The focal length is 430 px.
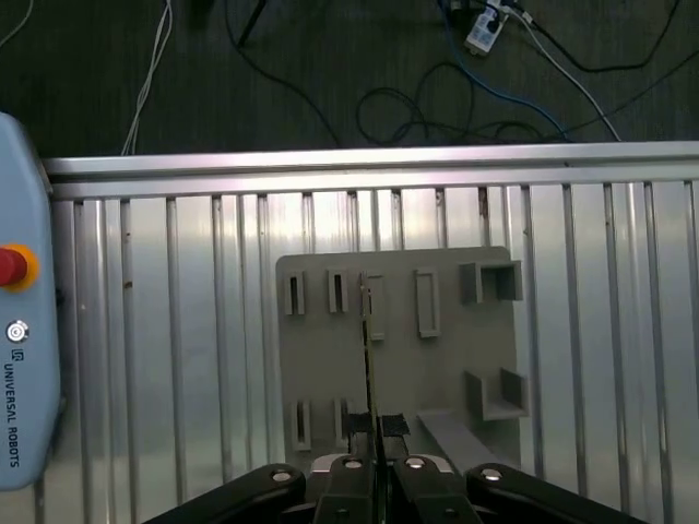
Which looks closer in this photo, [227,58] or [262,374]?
[262,374]

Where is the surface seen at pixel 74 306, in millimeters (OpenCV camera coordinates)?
(-236, 33, 371)

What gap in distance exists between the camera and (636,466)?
15.43 inches

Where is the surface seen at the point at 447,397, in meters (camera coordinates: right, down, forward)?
(0.087, 0.114, 0.378)

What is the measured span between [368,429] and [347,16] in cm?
134.7

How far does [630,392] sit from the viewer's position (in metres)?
0.394

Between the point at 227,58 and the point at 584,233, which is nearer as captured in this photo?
the point at 584,233

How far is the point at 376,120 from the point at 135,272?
1.001 meters

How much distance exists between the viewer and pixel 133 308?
1.230ft

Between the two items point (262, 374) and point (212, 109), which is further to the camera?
point (212, 109)

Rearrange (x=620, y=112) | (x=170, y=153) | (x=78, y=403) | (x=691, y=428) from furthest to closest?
(x=620, y=112) > (x=170, y=153) > (x=691, y=428) > (x=78, y=403)

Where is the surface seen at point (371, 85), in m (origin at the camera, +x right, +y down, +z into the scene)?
(0.070, -0.526, 1.242)

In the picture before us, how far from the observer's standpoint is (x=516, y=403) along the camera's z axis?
355 millimetres

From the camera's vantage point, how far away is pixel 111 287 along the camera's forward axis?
0.374 metres

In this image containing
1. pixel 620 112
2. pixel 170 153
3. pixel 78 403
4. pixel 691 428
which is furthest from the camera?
pixel 620 112

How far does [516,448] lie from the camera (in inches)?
15.07

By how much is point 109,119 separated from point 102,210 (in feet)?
3.305

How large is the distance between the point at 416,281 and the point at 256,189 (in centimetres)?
16.2

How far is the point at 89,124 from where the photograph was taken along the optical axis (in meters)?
1.198

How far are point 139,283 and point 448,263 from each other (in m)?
0.271

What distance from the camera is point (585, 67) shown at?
129.5 cm

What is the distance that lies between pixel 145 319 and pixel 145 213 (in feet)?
0.304

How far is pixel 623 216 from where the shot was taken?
0.400m
